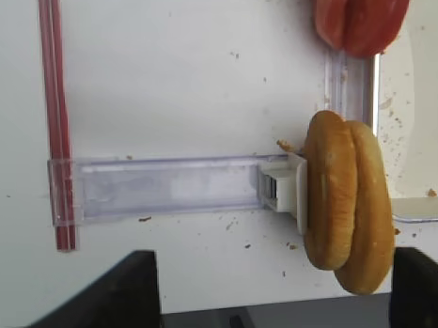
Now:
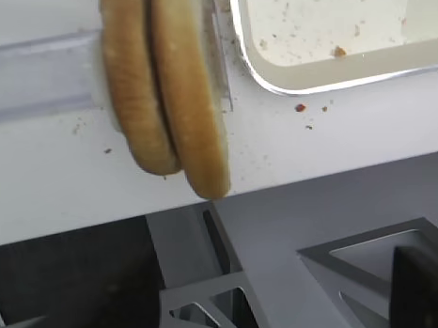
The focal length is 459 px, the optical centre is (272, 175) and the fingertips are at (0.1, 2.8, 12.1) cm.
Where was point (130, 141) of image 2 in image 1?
[329, 241]
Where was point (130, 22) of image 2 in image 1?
[350, 161]
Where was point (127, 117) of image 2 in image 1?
[337, 224]
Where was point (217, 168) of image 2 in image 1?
[385, 269]
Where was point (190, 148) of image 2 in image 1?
[376, 251]
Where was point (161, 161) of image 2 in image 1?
[343, 258]
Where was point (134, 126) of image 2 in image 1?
[339, 231]
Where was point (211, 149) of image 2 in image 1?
[388, 255]
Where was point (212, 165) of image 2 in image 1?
[384, 267]
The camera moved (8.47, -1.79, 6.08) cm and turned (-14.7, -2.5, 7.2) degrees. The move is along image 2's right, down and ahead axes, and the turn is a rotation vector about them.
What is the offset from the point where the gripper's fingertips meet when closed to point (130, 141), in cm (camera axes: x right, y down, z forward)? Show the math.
Match in image 1: (329, 241)
Lens distortion: small
Corrected for the turn = (329, 241) rotated by (14.7, 2.5, -7.2) degrees = (350, 114)
Disparity in x = 350 - 130 = 220 px
Pixels from centre = 350 - 272 = 78 px
Depth = (focal length × move right - pixels from centre × move ahead) / disparity = (459 × 8.47 - 78 × 6.08) / 220 = (3887.73 - 474.24) / 220 = 3413.49 / 220 = 15.5 cm
Right of the camera = (x - centre x) × depth / focal length = (130 - 272) × 15.5 / 459 = -4.8 cm
Down from the camera = (y - centre y) × depth / focal length = (141 - 175) × 15.5 / 459 = -1.1 cm
Offset = (right, down, depth) - fingertips = (-4.8, -1.1, 15.5) - (0.1, 2.8, 12.1) = (-4.9, -3.9, 3.4) cm
If I closed now, would that point be between the fingertips? no
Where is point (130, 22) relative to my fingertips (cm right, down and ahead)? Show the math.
Match in image 1: (350, 161)
Lens distortion: small
Corrected for the turn = (350, 161) rotated by (14.7, 2.5, -7.2) degrees = (365, 27)
Disparity in x = 365 - 130 = 235 px
Pixels from centre = 365 - 272 = 93 px
Depth = (focal length × move right - pixels from centre × move ahead) / disparity = (459 × 8.47 - 93 × 6.08) / 235 = (3887.73 - 565.44) / 235 = 3322.29 / 235 = 14.1 cm
Right of the camera = (x - centre x) × depth / focal length = (130 - 272) × 14.1 / 459 = -4.4 cm
Down from the camera = (y - centre y) × depth / focal length = (22 - 175) × 14.1 / 459 = -4.7 cm
Offset = (right, down, depth) - fingertips = (-4.4, -4.7, 14.1) - (0.1, 2.8, 12.1) = (-4.5, -7.5, 2.0) cm
If I closed now, would that point be between the fingertips? no
